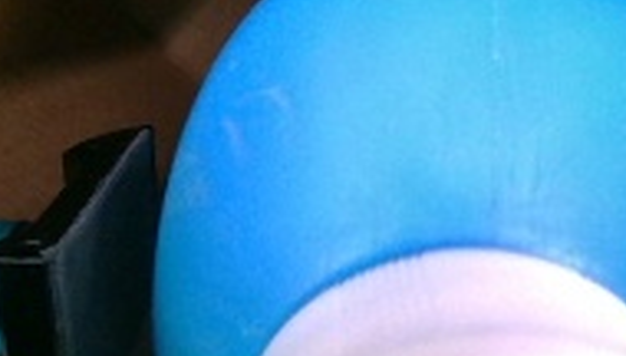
What's the range from the camera to the spot at pixel (x=14, y=314)? Round it. Write numbers in words.
Eight centimetres
Estimate how far from the lens the spot at pixel (x=123, y=31) is. Round it. Write numbers in words.
Twenty-one centimetres
Verify: the spot at pixel (x=34, y=41) has smaller depth from the camera than the spot at pixel (x=87, y=4). (Y/N)
Y
What depth does the camera see the spot at pixel (x=37, y=110) at? Round it. Write numbers in words.
Fourteen centimetres
Can you tell how far the spot at pixel (x=87, y=31) is from the camera? Round it. Write numbers in words.
Nineteen centimetres
What depth would a depth sensor at the camera report for the spot at pixel (x=8, y=169)? Round it. Write numbers in words.
Twelve centimetres
